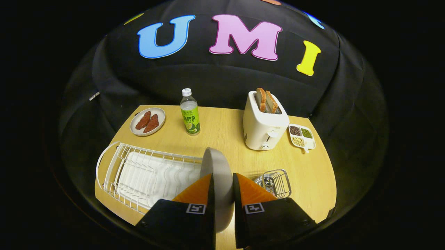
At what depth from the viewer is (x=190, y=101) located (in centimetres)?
35.4

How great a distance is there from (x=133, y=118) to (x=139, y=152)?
0.828 feet

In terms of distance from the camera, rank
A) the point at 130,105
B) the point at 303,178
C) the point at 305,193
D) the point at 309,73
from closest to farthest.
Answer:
the point at 305,193 < the point at 303,178 < the point at 309,73 < the point at 130,105

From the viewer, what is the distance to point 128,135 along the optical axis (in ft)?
1.375

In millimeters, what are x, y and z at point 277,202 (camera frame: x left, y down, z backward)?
(-40, 64, -64)

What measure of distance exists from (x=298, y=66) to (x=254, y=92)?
1.294ft

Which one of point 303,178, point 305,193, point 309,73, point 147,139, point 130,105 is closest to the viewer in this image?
point 305,193

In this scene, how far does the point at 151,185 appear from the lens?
10.55 inches

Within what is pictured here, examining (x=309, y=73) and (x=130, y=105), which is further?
(x=130, y=105)

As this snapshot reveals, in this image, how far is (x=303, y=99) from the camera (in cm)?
66.2

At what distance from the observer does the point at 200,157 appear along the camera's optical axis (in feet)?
1.061

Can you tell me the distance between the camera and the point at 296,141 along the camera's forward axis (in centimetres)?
45.1

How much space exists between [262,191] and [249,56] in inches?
23.82

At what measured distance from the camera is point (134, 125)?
0.451 m

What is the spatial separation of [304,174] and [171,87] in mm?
815

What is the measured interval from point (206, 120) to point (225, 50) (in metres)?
0.410

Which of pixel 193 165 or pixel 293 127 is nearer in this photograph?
pixel 193 165

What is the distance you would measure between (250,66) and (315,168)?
2.104ft

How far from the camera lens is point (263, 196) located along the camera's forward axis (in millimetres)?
81

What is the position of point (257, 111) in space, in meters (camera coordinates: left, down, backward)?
(-0.101, -0.064, -0.344)

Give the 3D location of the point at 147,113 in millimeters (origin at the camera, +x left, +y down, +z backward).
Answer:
(427, -100, -509)

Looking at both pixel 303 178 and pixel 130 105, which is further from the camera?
pixel 130 105

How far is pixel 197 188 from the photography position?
3.85 inches
